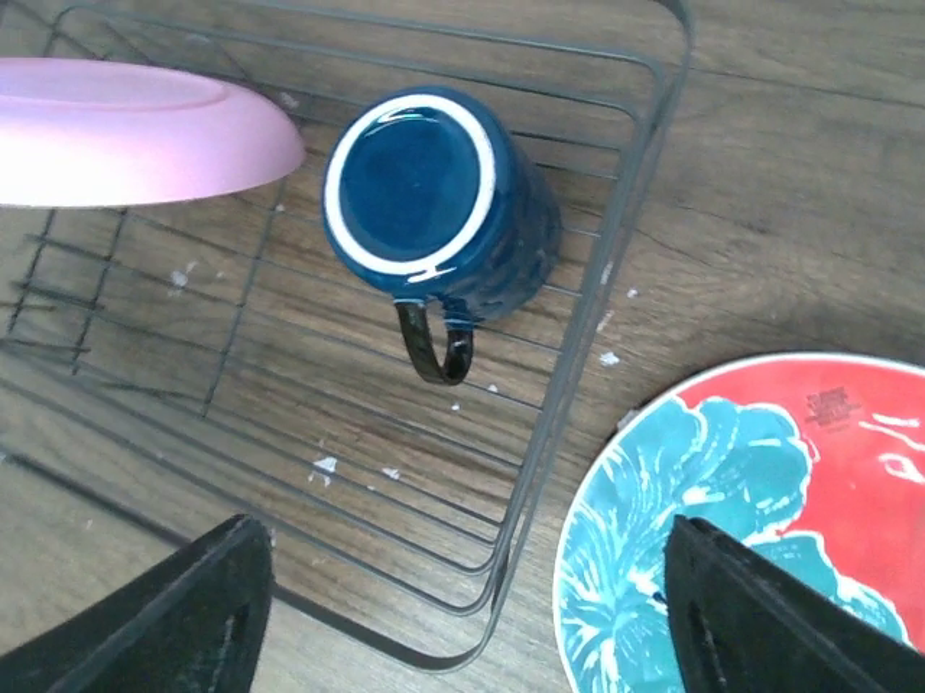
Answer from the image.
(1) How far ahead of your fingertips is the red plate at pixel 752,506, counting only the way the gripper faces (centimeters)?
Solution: approx. 12.6 cm
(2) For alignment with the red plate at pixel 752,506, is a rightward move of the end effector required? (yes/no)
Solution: yes
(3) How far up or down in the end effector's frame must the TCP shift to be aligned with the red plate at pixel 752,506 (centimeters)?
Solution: 9.9 cm down
